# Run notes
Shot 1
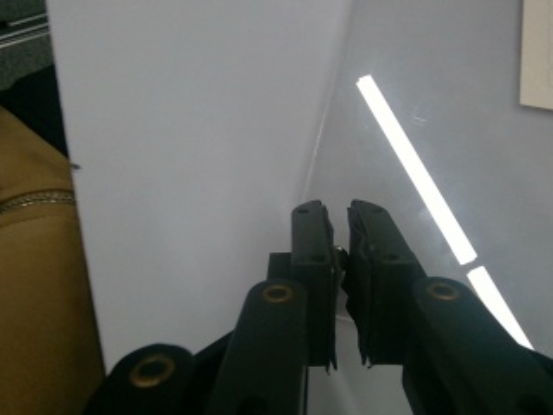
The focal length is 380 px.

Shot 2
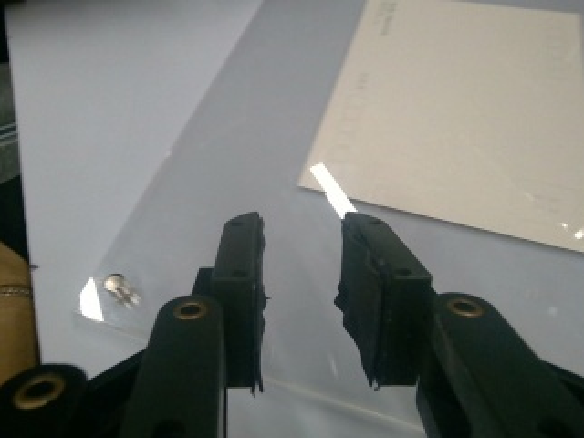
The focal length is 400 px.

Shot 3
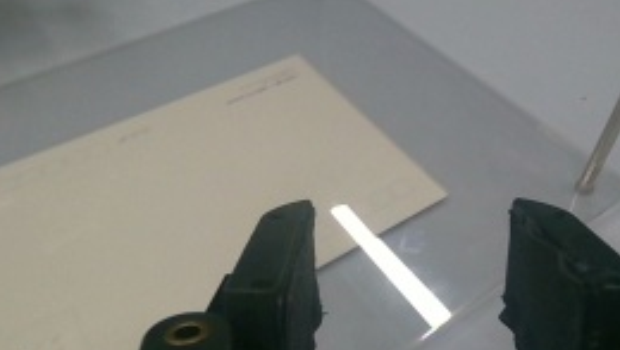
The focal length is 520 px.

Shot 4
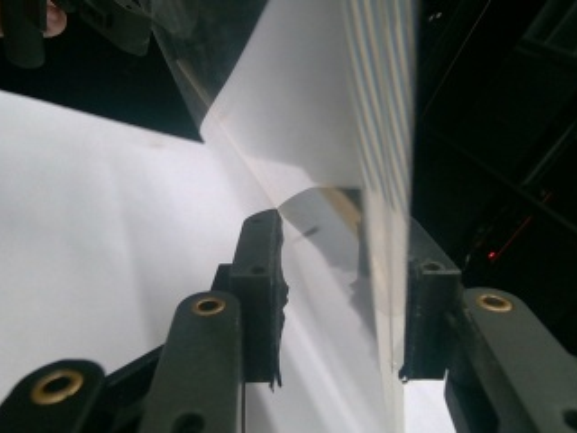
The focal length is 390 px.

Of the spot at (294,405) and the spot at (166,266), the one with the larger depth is the spot at (166,266).
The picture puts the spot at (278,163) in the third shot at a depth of 25 centimeters.
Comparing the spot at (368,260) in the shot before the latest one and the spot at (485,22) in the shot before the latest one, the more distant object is the spot at (485,22) in the shot before the latest one.
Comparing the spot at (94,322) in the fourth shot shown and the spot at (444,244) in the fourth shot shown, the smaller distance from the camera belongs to the spot at (94,322) in the fourth shot shown.
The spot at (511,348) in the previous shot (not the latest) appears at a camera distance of 17 centimeters.
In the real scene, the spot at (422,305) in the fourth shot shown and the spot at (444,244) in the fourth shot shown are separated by 166 centimeters, point to point.
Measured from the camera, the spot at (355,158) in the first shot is 13 centimeters away.
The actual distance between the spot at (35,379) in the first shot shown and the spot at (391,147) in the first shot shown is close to 16 centimeters.
